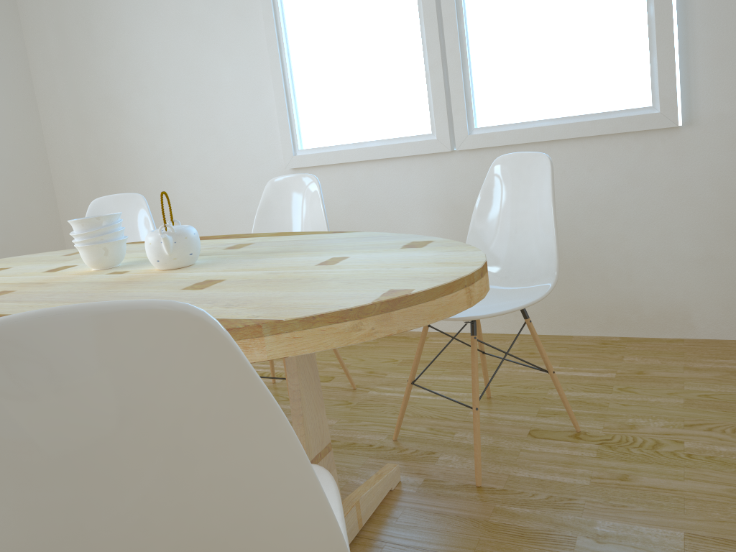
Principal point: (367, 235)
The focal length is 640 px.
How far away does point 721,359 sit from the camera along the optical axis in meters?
2.46

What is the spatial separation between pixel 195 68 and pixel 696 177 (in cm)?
260

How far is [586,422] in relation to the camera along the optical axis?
2099 mm

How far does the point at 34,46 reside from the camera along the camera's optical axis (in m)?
4.08

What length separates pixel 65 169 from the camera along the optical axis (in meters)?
4.18

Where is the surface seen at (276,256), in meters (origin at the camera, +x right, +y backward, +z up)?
(-0.25, -1.72, -0.06)

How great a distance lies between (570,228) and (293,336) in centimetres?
204

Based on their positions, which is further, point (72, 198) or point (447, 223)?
point (72, 198)

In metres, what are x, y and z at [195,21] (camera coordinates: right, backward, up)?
(-0.95, -3.50, 1.18)

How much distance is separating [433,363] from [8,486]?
2.30m

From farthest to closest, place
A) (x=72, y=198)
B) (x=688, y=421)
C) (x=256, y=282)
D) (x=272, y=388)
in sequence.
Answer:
(x=72, y=198) > (x=272, y=388) > (x=688, y=421) > (x=256, y=282)

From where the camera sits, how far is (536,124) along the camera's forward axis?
2.78 metres

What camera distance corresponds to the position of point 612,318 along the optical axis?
111 inches

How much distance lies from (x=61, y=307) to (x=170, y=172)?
3384mm

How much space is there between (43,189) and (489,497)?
11.9 feet

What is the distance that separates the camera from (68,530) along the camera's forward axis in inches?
25.0

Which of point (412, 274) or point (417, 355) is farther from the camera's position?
point (417, 355)

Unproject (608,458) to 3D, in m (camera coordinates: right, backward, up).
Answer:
(0.70, -1.86, -0.65)

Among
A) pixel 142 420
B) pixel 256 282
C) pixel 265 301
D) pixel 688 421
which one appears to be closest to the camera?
pixel 142 420

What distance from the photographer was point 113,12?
3742 mm

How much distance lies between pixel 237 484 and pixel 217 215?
316cm

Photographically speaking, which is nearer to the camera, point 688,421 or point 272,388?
point 688,421

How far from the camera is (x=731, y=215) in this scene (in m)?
2.55
